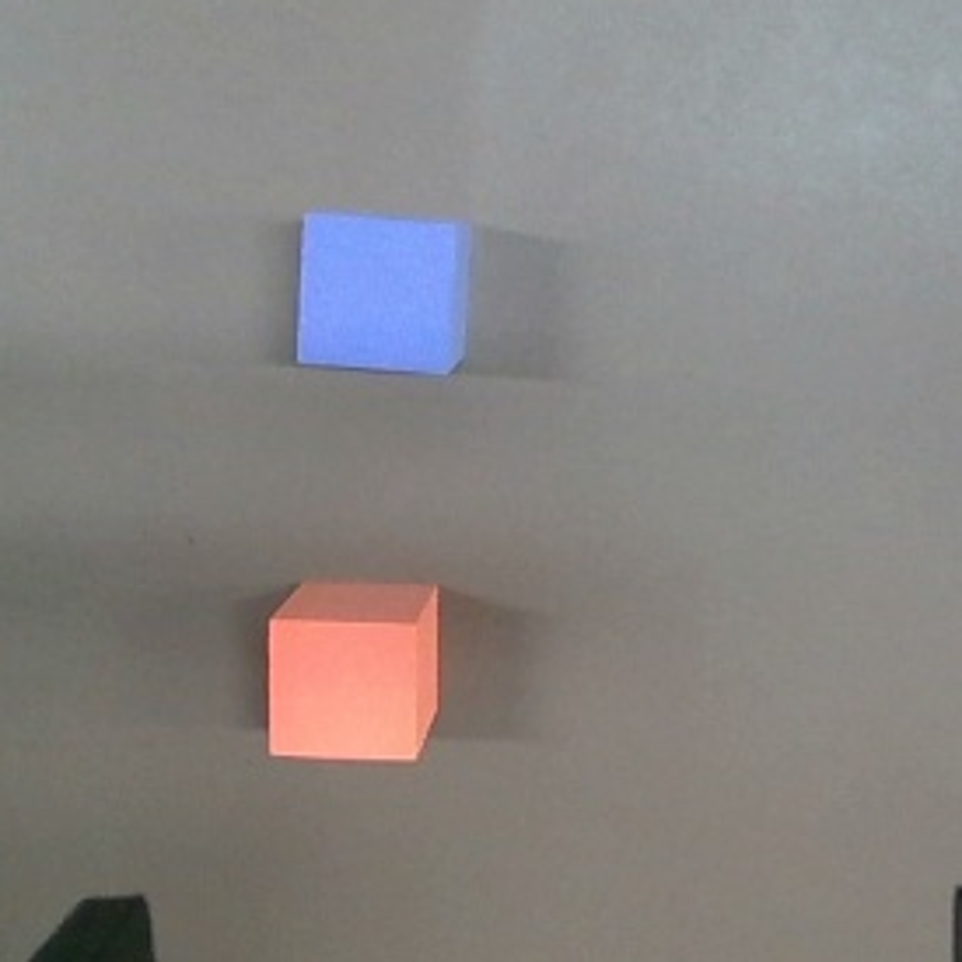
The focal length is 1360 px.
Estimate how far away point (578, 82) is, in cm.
57.5
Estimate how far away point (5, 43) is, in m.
0.572
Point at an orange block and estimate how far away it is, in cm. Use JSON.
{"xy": [351, 680], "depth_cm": 56.1}
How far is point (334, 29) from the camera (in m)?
0.571
